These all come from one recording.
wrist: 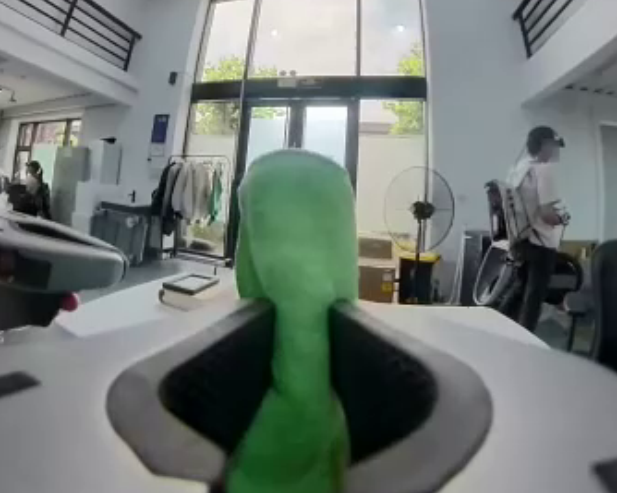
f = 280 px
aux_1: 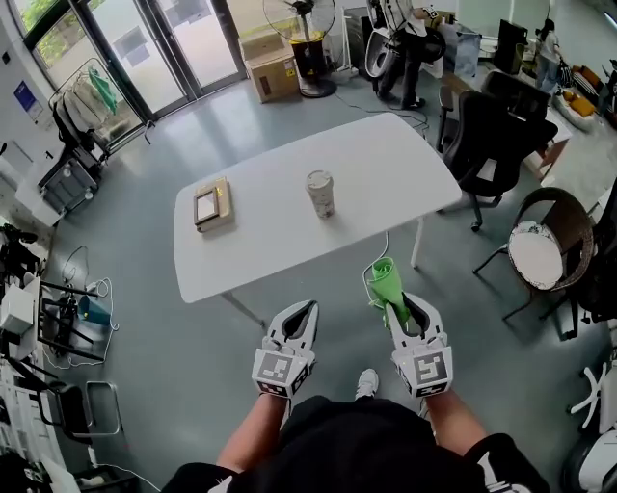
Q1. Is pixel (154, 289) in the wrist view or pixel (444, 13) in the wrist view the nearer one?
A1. pixel (154, 289) in the wrist view

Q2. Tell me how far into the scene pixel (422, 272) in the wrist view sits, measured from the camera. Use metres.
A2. around 2.88 m

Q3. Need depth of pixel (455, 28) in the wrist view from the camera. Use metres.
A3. around 2.64 m

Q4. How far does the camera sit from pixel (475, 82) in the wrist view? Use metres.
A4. around 2.73 m

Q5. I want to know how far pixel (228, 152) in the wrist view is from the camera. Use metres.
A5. around 3.74 m

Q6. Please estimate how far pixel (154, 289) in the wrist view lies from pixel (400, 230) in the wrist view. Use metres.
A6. around 2.93 m

